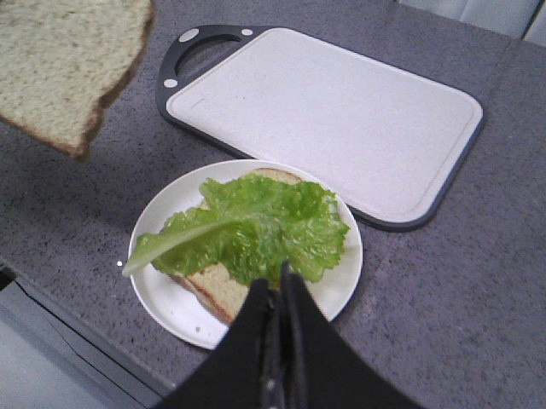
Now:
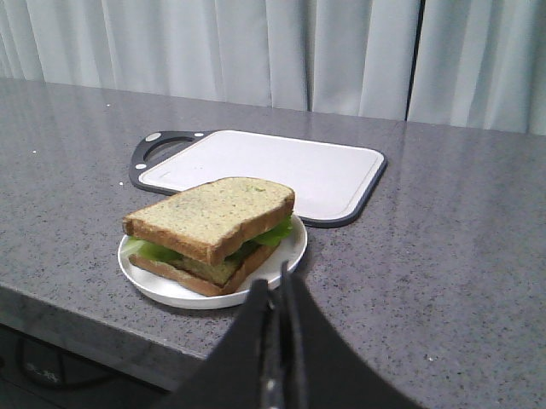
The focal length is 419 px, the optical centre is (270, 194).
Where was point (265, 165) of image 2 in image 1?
[324, 104]
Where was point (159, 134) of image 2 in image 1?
[196, 30]
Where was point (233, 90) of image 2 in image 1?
out of view
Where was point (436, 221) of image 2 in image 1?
[532, 242]
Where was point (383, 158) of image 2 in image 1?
[482, 112]
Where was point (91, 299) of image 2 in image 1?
[96, 303]
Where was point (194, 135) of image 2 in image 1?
[242, 33]
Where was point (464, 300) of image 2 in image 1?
[544, 392]
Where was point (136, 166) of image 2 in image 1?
[165, 83]
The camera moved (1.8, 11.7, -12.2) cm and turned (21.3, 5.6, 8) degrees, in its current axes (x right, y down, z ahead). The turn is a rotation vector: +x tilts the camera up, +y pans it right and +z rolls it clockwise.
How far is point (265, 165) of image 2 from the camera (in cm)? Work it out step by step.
Same point in image 1: (324, 104)
Lens distortion: small
With the camera's turn undone = (324, 104) rotated by (-21.3, -5.6, -8) degrees = (280, 258)
Shift in y = 258 - 165 = 93 px
Pixels from centre = 258 - 194 = 64 px
Depth = (focal length * move down - pixels from centre * move ahead) / shift = (419 * 11.7 - 64 * (-12.2)) / 93 = (4902.3 - (-780.8)) / 93 = 5683.1 / 93 = 61.1 cm
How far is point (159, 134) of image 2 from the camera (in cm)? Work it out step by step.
Same point in image 1: (196, 30)
Lens distortion: small
With the camera's turn undone = (196, 30) rotated by (-21.3, -5.6, -8) degrees = (148, 205)
Shift in y = 205 - 134 = 71 px
Pixels from centre = 205 - 194 = 11 px
Depth = (focal length * move down - pixels from centre * move ahead) / shift = (419 * 11.7 - 11 * (-12.2)) / 71 = (4902.3 - (-134.2)) / 71 = 5036.5 / 71 = 70.9 cm
